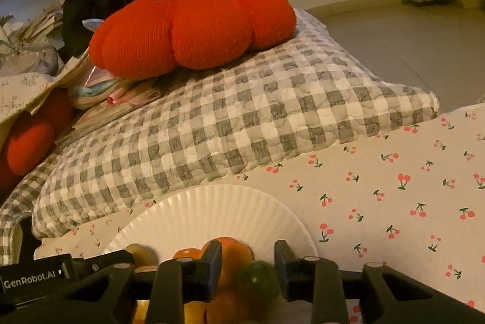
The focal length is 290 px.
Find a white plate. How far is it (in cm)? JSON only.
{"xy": [191, 217], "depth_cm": 24.3}
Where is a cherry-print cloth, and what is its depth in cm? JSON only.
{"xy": [450, 199], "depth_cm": 19.3}
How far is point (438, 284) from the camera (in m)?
0.155
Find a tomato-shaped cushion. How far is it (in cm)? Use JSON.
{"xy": [200, 25], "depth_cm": 33.5}
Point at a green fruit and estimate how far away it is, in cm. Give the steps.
Pixel: (258, 286)
Edges: (244, 265), (273, 300)
Apparent size = sqrt((273 - 244)^2 + (300 - 265)^2) = 45 px
Actual size ≈ 2.7 cm
Depth = focal length * actual size / apparent size = 290 * 2.7 / 45 = 17.4 cm
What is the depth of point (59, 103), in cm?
52.3
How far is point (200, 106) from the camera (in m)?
0.322
